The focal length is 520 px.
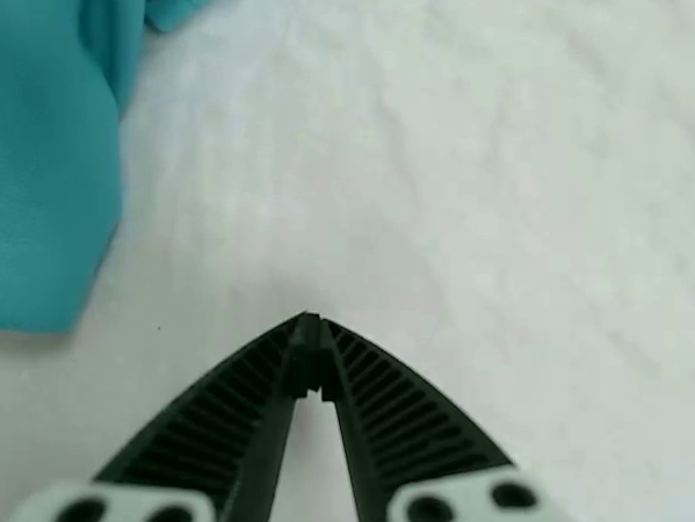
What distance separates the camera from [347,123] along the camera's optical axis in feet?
0.472

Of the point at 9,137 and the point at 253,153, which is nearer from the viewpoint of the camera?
the point at 9,137

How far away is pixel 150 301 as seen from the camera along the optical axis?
14.8 cm

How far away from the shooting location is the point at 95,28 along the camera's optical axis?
0.124 m

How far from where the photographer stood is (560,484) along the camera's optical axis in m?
0.130

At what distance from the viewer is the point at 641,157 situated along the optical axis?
0.133 m

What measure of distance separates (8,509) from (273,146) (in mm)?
128

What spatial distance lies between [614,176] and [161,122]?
124mm

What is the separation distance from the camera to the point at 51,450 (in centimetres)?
14.9

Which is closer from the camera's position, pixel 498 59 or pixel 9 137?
pixel 9 137

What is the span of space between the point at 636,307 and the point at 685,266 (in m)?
0.015

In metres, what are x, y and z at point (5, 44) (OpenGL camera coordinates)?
(-0.073, 0.046, -0.111)

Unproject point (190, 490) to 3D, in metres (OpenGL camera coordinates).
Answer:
(-0.023, -0.034, -0.079)

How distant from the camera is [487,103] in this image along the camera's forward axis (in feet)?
0.455

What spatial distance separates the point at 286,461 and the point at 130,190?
87 millimetres

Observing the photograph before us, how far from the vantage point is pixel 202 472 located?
0.267ft

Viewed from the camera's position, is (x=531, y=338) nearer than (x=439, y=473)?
No

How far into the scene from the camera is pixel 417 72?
5.59 inches

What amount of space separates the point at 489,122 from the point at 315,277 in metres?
0.062

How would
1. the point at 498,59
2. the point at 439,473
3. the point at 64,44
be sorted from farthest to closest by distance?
1. the point at 498,59
2. the point at 64,44
3. the point at 439,473

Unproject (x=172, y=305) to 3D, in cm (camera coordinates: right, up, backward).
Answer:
(-4.9, -1.3, -14.8)

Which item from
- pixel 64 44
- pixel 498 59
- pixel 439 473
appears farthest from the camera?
pixel 498 59
